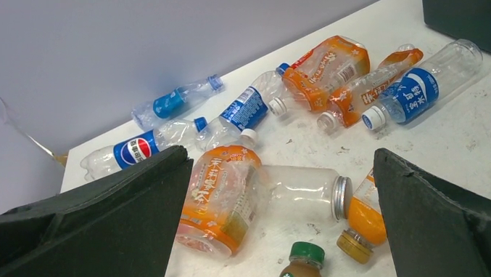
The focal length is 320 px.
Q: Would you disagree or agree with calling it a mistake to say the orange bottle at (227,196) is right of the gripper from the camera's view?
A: Agree
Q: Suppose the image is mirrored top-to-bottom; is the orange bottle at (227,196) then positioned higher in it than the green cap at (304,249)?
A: No
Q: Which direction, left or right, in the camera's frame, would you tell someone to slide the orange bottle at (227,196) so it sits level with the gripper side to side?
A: Right
